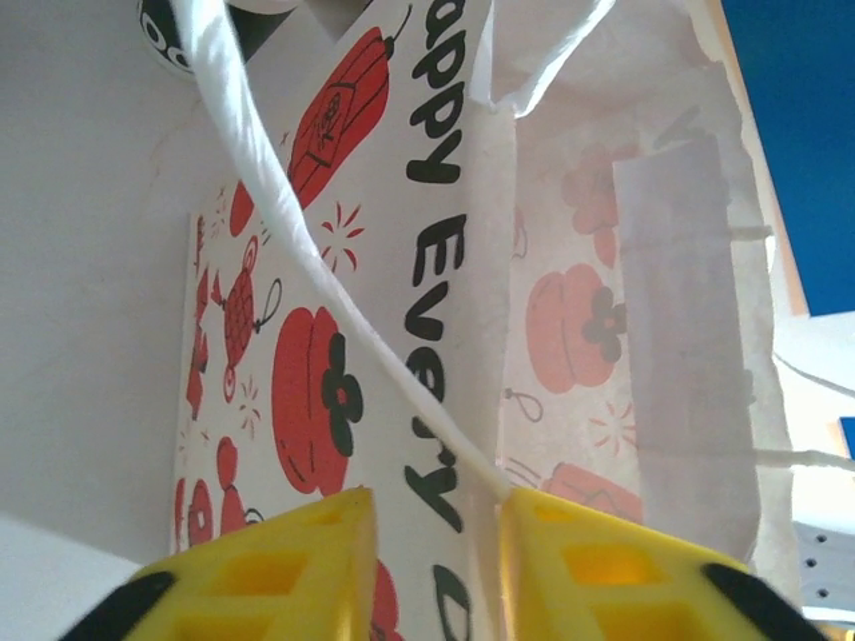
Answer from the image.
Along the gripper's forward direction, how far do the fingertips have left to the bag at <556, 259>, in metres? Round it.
0.17 metres
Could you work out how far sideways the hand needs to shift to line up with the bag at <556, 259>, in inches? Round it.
right 2 inches
